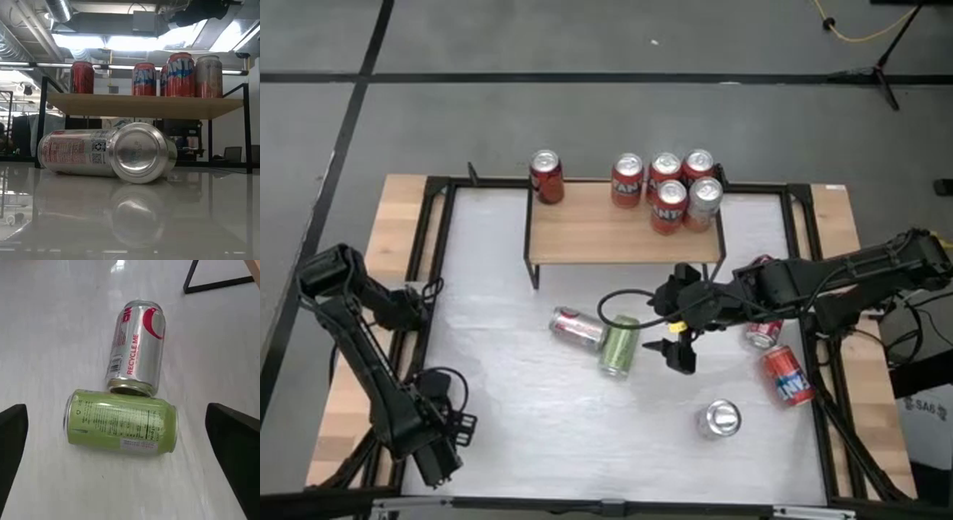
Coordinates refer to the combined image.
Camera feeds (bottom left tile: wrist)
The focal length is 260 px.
Compute the lateral displacement of the green can at (x=123, y=422) from the center of the fingertips. (in centimetres) right: 2.0 cm
What lateral offset separates the silver can at (x=136, y=347) from the gripper's fingertips? (in centimetres) right: 4.0 cm
Robot, how far forward along the gripper's axis is the green can at (x=123, y=422) from your fingertips? (in centimetres) 14.3 cm
